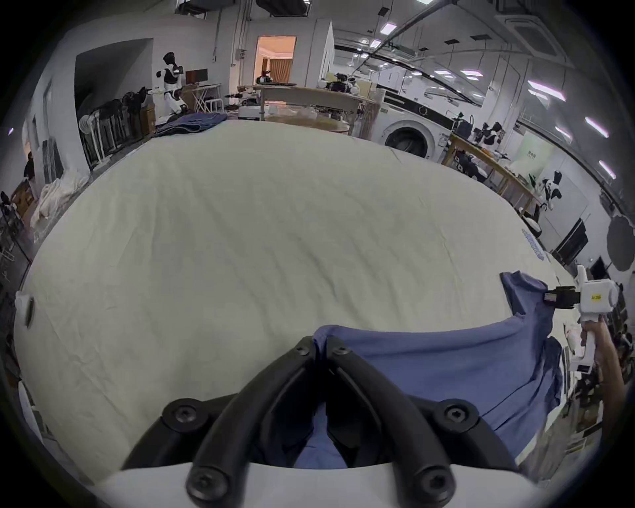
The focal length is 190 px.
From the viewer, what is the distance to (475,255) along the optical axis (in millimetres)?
331

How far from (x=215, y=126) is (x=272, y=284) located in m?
0.753

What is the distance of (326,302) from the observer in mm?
208

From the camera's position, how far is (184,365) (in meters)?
0.131

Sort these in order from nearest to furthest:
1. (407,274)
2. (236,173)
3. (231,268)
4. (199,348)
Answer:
(199,348)
(231,268)
(407,274)
(236,173)

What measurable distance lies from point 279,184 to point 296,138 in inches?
13.38

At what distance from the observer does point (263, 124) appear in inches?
25.04

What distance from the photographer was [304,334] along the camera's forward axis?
181 mm

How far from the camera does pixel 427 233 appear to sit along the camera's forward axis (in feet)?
1.105

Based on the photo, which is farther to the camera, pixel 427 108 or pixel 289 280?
pixel 427 108

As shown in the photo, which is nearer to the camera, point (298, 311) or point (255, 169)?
point (298, 311)

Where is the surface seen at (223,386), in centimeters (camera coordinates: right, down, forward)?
(-8.6, 12.1, 13.1)

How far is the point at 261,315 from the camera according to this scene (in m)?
0.183

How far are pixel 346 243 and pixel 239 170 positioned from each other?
10.88 inches

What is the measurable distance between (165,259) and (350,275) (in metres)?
0.245

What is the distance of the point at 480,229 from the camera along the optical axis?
0.417 metres

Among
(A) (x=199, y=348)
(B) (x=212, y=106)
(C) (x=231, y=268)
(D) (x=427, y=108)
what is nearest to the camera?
(A) (x=199, y=348)

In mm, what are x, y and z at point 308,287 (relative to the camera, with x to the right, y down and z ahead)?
(-10, 38, 215)

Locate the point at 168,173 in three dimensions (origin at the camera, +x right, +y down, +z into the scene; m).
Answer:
(-0.339, -0.184, 0.313)

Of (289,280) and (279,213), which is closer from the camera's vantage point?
(289,280)

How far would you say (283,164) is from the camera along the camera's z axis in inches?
15.74

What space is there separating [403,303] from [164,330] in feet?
0.940

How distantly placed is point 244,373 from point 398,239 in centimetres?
29.4
